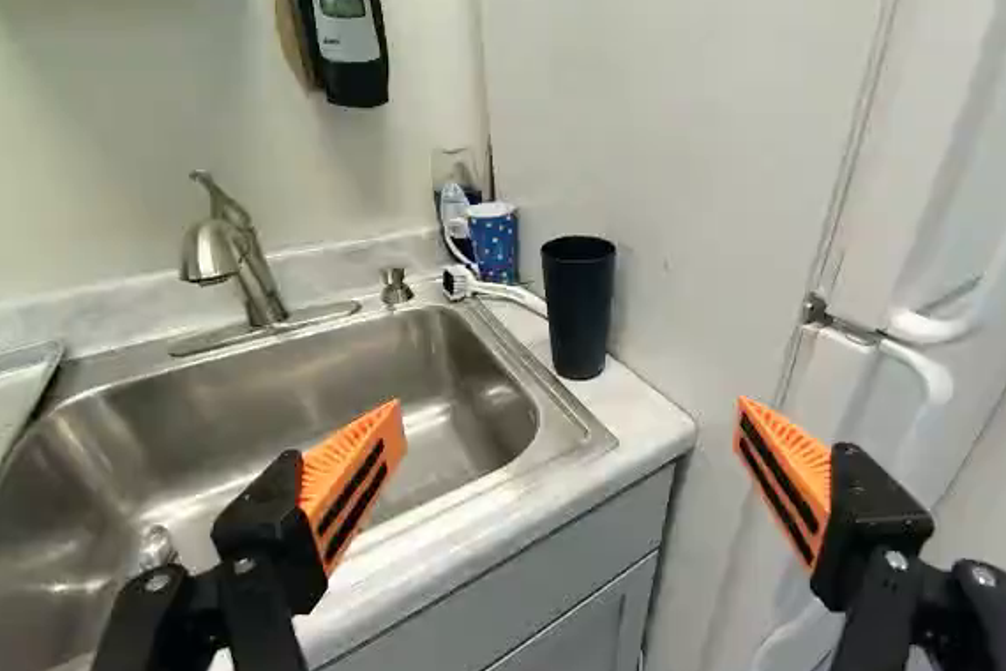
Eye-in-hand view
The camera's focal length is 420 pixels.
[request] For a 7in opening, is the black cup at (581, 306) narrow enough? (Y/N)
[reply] Y
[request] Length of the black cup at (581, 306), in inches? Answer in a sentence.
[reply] From one end to the other, the black cup at (581, 306) is roughly 7.1in.
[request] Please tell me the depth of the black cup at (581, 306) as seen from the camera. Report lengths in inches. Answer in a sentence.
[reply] Measured from the camera, the black cup at (581, 306) is 18.9in away.
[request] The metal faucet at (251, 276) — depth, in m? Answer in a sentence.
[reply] The range from the camera to the metal faucet at (251, 276) is 0.580m.
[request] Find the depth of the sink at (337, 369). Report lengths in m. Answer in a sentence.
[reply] Looking through the camera, the sink at (337, 369) is about 0.678m away.
